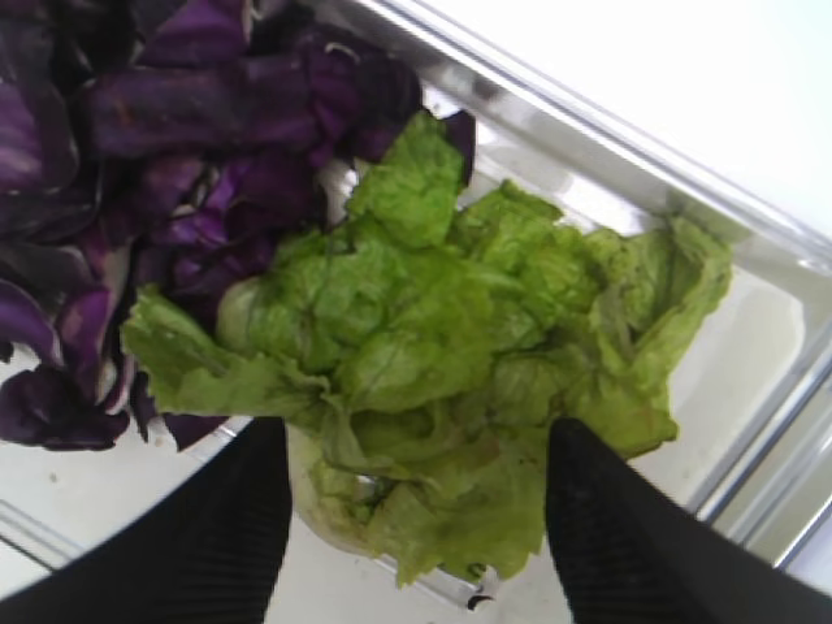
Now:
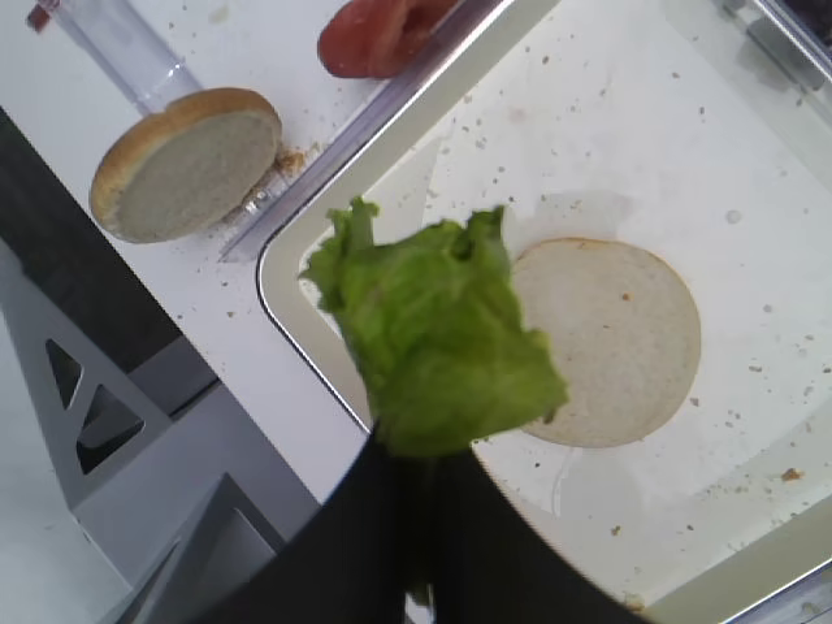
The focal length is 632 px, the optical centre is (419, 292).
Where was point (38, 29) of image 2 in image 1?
out of view
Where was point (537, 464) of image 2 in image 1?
out of view
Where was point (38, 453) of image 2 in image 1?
out of view
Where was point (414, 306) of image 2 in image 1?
moved
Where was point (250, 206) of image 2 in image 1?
out of view
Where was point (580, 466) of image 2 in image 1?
out of view
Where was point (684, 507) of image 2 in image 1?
out of view
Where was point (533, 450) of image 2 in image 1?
out of view
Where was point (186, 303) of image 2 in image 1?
out of view
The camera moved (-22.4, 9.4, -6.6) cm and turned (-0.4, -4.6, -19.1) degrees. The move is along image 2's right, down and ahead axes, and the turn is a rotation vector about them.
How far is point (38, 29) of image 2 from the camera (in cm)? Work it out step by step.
Same point in image 1: out of view, so can't triangulate
Estimated depth: about 34.0 cm
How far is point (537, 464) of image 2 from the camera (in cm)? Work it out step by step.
Same point in image 1: out of view, so can't triangulate
Estimated depth: about 30.2 cm
